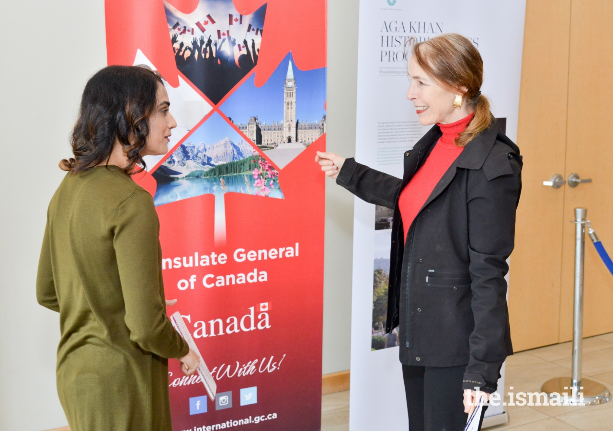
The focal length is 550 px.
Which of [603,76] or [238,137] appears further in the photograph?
[603,76]

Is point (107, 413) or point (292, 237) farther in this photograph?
point (292, 237)

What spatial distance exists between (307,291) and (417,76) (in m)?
1.19

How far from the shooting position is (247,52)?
223 centimetres

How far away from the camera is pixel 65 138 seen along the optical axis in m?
2.43

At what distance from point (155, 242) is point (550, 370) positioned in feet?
10.3

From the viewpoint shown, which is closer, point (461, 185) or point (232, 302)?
point (461, 185)

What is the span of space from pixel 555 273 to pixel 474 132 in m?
2.70

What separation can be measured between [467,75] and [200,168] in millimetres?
1123

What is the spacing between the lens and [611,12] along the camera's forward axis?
3.80 m

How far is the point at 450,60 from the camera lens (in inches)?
62.9

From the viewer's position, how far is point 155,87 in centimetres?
137

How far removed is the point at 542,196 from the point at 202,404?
8.73 feet

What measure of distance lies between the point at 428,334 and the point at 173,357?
76 cm

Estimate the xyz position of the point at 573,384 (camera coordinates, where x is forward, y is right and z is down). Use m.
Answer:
(3.23, 1.58, 1.00)

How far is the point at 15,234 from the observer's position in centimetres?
238

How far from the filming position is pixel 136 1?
6.63 feet

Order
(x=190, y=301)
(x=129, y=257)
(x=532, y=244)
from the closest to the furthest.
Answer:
(x=129, y=257) < (x=190, y=301) < (x=532, y=244)

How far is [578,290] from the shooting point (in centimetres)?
318

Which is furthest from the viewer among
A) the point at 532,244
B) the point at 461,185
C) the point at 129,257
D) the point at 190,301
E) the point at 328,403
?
the point at 532,244

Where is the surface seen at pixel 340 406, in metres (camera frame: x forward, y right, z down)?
(3.07, 0.19, 1.08)

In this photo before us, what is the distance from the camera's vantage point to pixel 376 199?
2057 mm

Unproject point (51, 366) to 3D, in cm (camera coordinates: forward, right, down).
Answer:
(250, -117, 69)
